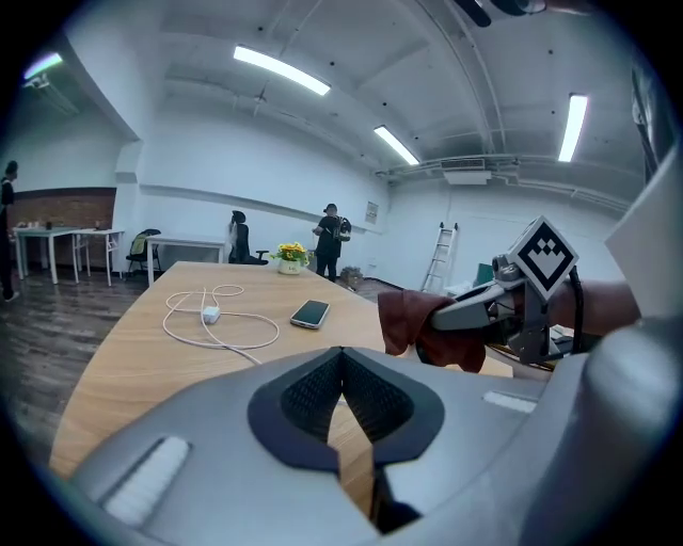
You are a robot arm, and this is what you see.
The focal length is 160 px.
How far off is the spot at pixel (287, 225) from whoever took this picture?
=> approx. 3.05 m
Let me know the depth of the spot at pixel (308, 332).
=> approx. 0.37 m
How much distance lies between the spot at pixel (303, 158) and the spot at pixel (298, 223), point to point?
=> approx. 1.31 m
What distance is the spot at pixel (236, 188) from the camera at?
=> approx. 2.24 m
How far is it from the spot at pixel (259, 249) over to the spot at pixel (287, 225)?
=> approx. 0.71 m
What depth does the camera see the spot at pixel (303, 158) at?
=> approx. 2.76 m
